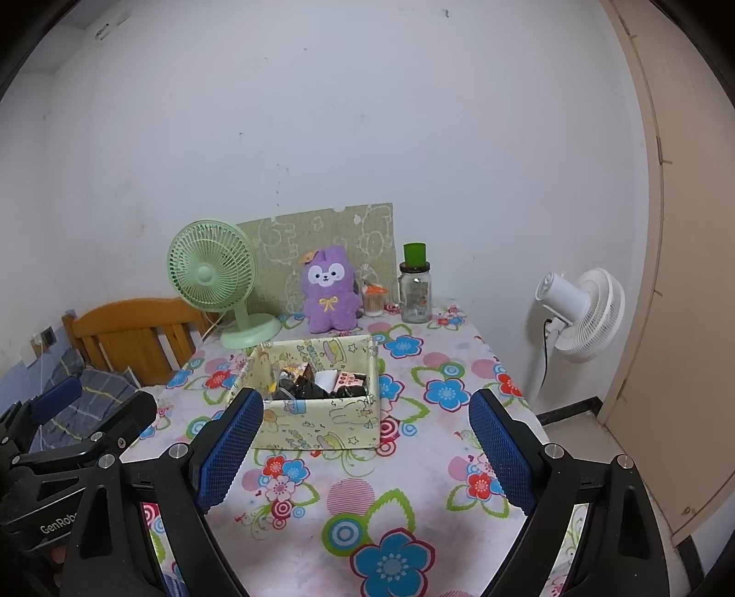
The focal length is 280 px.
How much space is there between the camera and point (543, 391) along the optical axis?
3.334 feet

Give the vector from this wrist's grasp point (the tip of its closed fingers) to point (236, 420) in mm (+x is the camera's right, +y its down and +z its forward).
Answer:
(-47, 2, -40)

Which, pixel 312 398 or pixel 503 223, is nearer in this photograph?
pixel 312 398

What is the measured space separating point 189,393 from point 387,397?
409mm

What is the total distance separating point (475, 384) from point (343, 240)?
50.4 centimetres

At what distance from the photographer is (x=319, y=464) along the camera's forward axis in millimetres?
343

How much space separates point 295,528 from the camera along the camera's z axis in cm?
25.2

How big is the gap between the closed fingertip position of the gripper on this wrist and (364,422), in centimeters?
22.9

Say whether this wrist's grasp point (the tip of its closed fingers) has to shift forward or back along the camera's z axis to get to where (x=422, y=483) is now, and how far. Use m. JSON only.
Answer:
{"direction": "forward", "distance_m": 0.171}

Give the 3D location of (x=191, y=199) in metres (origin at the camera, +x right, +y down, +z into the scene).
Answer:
(-0.515, -0.341, 0.671)

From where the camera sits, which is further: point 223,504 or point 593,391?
point 593,391

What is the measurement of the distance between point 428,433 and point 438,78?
0.839m

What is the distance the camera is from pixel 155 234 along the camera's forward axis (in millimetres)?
703

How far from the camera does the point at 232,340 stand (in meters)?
0.672

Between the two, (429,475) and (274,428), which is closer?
(429,475)

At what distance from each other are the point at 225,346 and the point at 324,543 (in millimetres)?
567

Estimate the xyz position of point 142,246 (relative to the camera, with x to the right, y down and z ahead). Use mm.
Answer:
(-750, -229, 712)

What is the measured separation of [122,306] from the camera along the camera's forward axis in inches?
29.90

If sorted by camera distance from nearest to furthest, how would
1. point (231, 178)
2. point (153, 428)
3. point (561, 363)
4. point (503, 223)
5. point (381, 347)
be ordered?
point (153, 428), point (381, 347), point (231, 178), point (503, 223), point (561, 363)

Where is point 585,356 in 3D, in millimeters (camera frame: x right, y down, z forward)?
(608, 115, 602)

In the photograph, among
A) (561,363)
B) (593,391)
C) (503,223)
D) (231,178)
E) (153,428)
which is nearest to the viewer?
(153,428)

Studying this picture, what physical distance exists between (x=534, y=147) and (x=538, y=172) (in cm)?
8.2

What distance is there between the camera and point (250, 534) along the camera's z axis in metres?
0.239

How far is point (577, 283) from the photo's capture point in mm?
687

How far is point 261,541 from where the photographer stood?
0.232 m

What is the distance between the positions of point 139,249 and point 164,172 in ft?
0.909

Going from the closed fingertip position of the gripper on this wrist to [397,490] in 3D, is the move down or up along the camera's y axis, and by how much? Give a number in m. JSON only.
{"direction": "down", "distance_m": 0.179}
